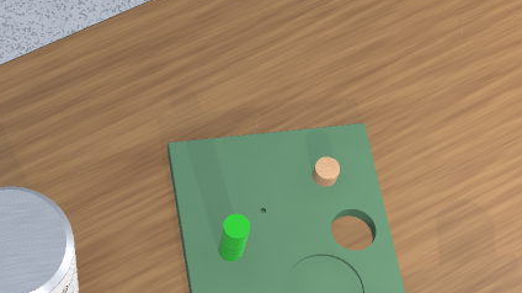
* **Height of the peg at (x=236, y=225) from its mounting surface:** 3.9 centimeters
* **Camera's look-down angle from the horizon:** 61°
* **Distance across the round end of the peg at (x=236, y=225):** 1.7 centimeters
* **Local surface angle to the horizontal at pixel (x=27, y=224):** 0°
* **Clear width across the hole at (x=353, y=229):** 3.1 centimeters
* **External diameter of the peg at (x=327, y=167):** 1.7 centimeters
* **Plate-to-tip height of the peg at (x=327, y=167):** 1.2 centimeters
